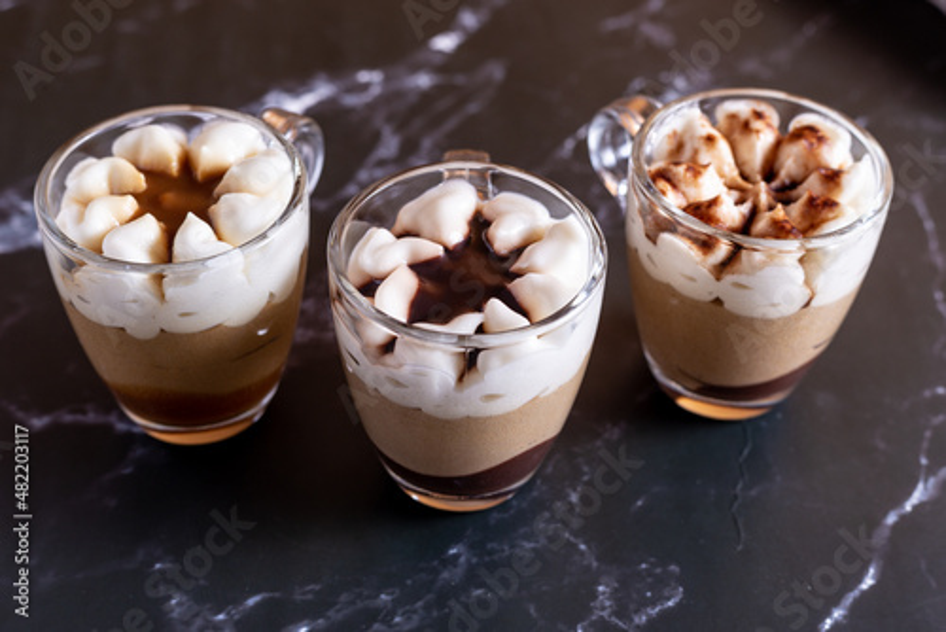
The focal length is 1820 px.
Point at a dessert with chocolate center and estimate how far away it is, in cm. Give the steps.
Location: (466, 337)
Edge pixels: (443, 508), (496, 193)
Apparent size = √((496 - 443)² + (508 - 193)²) = 319 px
Physical size ≈ 8.0 cm
Depth = focal length × physical size / apparent size = 1820 × 8.0 / 319 = 45.6 cm
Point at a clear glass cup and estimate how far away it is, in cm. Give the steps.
Location: (498, 373)
Edge pixels: (449, 154), (472, 509)
Apparent size = √((472 - 449)² + (509 - 154)²) = 356 px
Physical size ≈ 8.9 cm
Depth = focal length × physical size / apparent size = 1820 × 8.9 / 356 = 45.5 cm
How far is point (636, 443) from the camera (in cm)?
51.3
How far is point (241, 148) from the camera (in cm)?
49.3
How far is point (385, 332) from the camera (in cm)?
44.1
